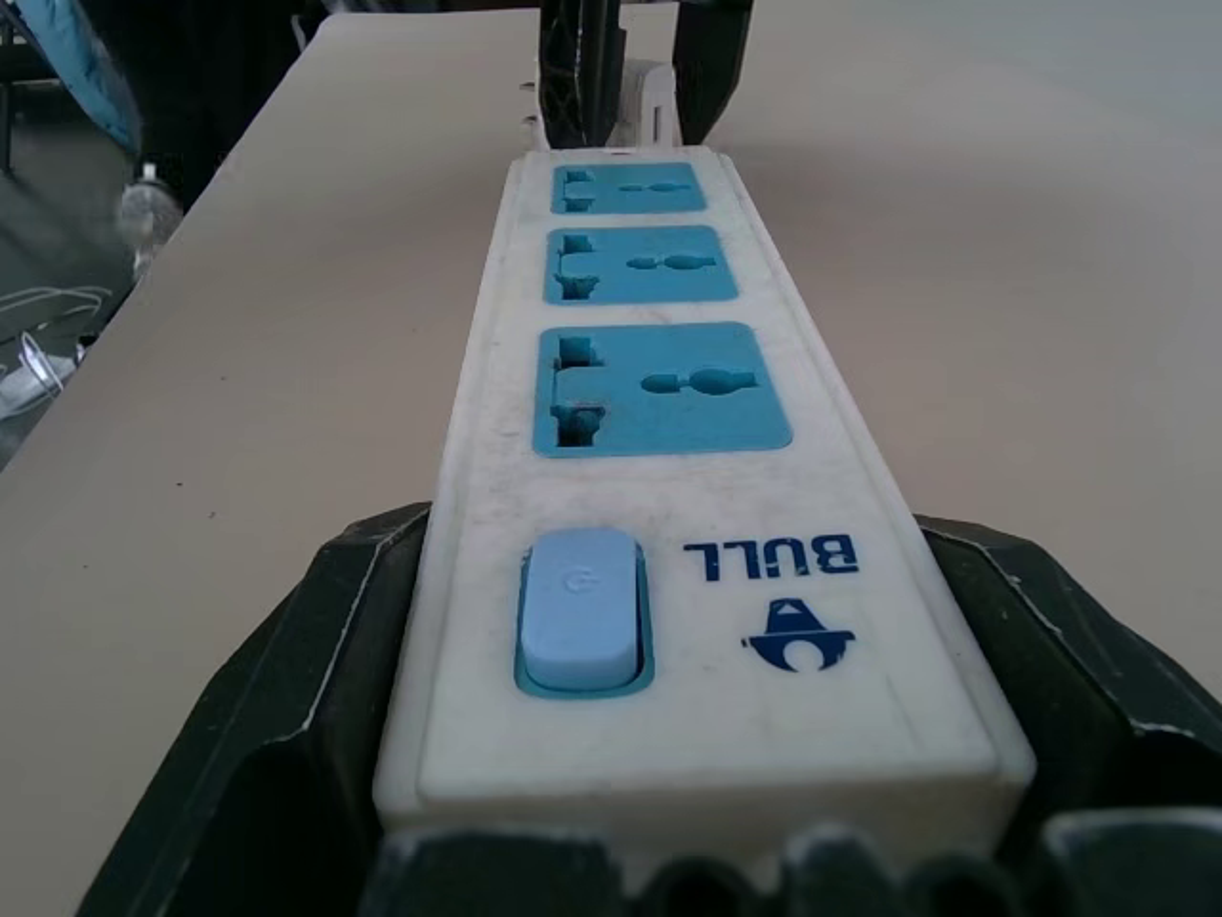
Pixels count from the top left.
(1) Before I go further, how long is the light blue switch, in inches?
Solution: 0.6 inches
(2) The light blue switch — how wide is it in reality, in inches?
Solution: 0.4 inches
(3) What's the range from the camera to the power strip, in inches?
Solution: 2.7 inches
